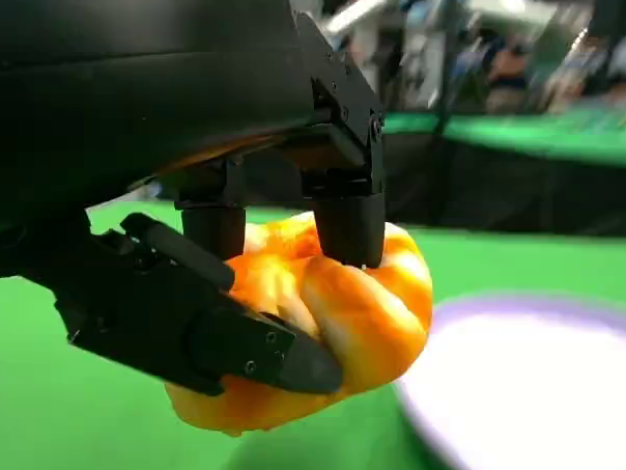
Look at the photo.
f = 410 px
<question>How much more remote from the camera is the spot at (45, 310) than the spot at (439, 427)? Use centimeters.</question>
<answer>14.8 cm</answer>
<question>Calculate the distance from the spot at (45, 310) to the spot at (411, 383). Use centimeters.</question>
<answer>30.9 cm</answer>
<question>Depth estimate for the spot at (450, 370), please. Use centimeters.</question>
<answer>24.4 cm</answer>
<question>depth check: the spot at (407, 436) vs the spot at (507, 338), which is farther</question>
<answer>the spot at (507, 338)</answer>
